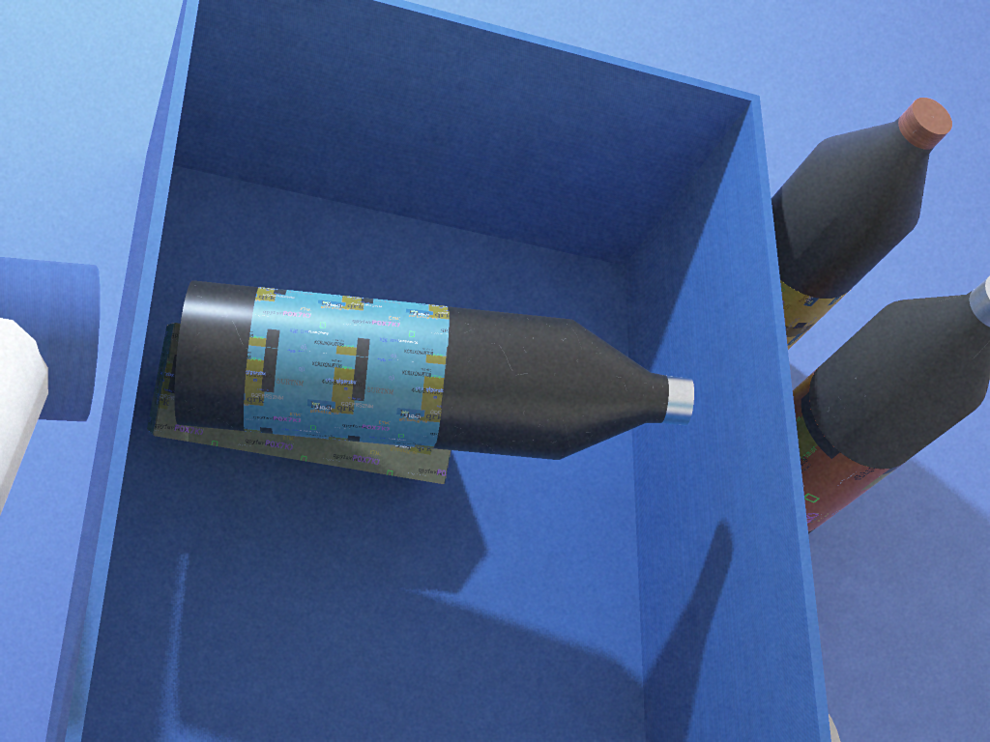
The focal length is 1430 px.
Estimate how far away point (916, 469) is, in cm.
119.2
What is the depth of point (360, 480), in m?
1.003
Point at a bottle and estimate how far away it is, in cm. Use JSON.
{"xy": [408, 374], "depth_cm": 83.4}
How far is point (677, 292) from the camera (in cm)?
107.2
